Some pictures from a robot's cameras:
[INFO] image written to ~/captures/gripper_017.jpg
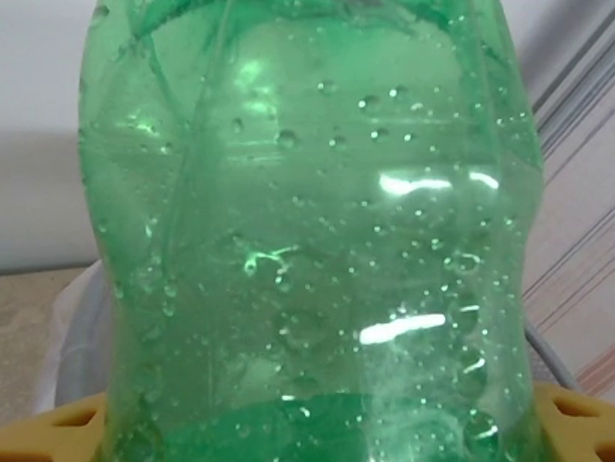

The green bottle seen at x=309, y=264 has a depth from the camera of 7cm.
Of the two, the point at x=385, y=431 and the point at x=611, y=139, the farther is the point at x=611, y=139.
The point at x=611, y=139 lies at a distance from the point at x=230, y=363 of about 66cm.
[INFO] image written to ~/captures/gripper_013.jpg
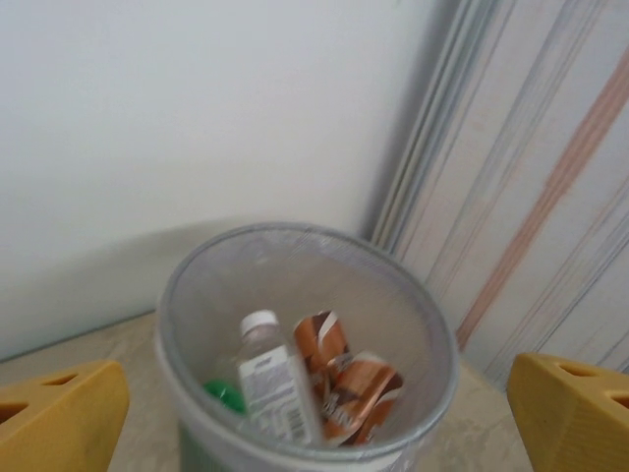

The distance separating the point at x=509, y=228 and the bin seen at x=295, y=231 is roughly 43cm.
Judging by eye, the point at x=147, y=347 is 59cm from the camera.
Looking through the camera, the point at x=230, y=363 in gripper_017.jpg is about 6cm away.
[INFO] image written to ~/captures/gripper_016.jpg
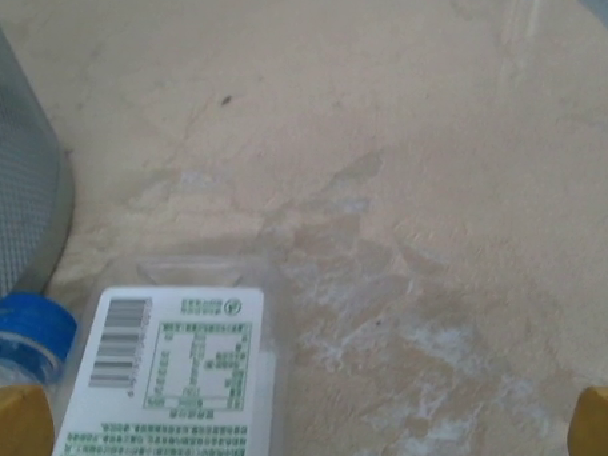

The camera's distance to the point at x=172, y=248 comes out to 23cm.
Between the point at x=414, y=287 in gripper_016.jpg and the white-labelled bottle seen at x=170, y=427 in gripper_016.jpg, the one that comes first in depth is the white-labelled bottle seen at x=170, y=427 in gripper_016.jpg.
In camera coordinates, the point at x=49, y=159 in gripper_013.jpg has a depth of 44cm.
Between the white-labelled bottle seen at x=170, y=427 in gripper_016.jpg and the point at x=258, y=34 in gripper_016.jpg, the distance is 25cm.
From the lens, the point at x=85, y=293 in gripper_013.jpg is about 57cm away.
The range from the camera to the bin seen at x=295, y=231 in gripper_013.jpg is 44cm.
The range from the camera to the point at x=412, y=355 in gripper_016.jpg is 19cm.
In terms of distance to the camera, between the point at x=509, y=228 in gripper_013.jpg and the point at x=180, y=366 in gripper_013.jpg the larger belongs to the point at x=509, y=228 in gripper_013.jpg.
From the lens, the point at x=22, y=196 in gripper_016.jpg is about 20cm away.
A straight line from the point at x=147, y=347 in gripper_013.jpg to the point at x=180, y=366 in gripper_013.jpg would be 37cm long.
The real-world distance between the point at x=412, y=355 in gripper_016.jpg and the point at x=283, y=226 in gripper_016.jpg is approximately 8cm.
